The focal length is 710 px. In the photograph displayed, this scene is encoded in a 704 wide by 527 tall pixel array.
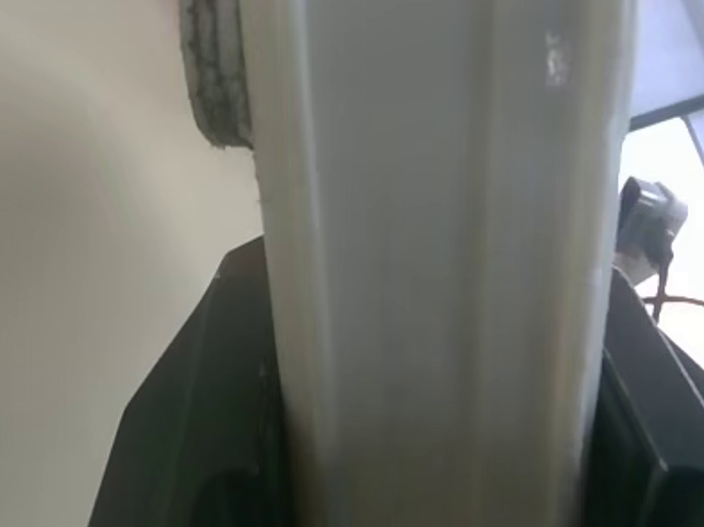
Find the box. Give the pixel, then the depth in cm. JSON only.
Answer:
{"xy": [440, 218], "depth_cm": 5.9}

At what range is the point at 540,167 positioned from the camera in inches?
2.29

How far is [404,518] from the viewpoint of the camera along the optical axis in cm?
6.4

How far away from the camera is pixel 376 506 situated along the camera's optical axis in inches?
2.52

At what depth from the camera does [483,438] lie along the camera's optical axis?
0.06 meters

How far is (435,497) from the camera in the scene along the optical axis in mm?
63

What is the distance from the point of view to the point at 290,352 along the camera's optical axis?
61 millimetres

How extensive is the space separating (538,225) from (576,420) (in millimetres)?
17

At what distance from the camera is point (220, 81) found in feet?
0.21

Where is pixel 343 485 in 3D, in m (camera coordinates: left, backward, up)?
(0.001, -0.064, -0.019)

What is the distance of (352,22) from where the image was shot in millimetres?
57

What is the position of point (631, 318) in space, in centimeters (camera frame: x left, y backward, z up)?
(-2.7, -7.0, -0.5)
